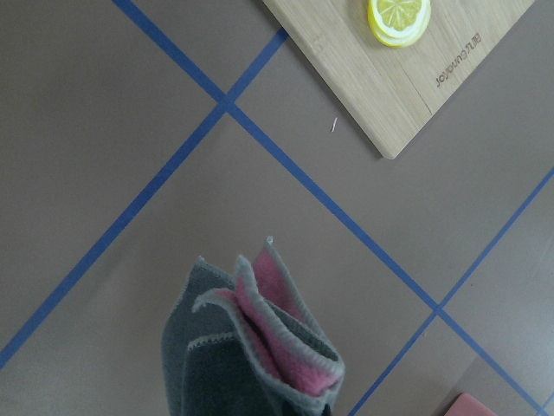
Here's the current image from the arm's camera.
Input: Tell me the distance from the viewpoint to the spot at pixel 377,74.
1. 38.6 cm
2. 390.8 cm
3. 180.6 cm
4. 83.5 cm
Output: 1. 38.6 cm
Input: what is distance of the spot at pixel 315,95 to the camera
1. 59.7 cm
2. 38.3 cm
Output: 2. 38.3 cm
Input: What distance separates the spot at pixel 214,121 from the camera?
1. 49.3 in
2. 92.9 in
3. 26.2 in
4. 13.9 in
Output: 4. 13.9 in
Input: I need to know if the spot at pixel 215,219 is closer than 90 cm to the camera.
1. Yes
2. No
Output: 1. Yes
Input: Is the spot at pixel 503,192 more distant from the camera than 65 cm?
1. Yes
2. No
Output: 2. No
